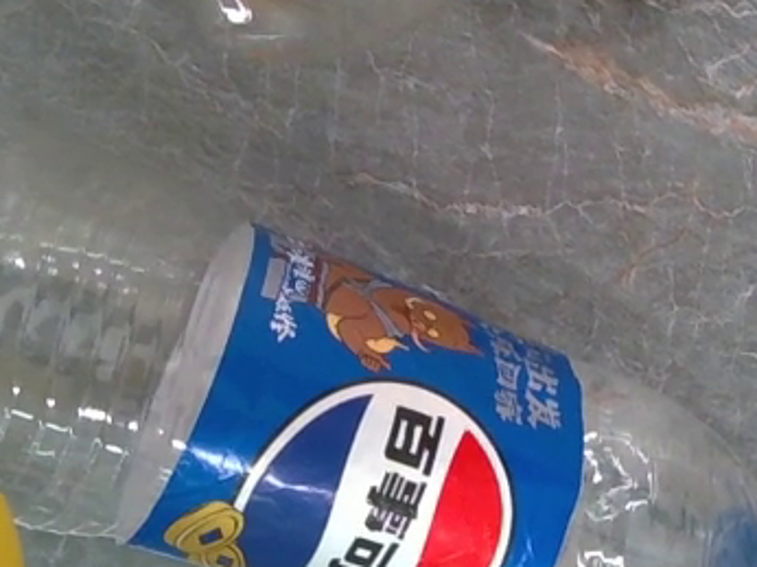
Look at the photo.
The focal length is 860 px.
In the photo, the blue-label bottle near 379,454 is found to the left of the gripper.
Projected onto the approach axis, the distance from the fingertips to the blue-label bottle near 379,454 comes to 1.9 inches.
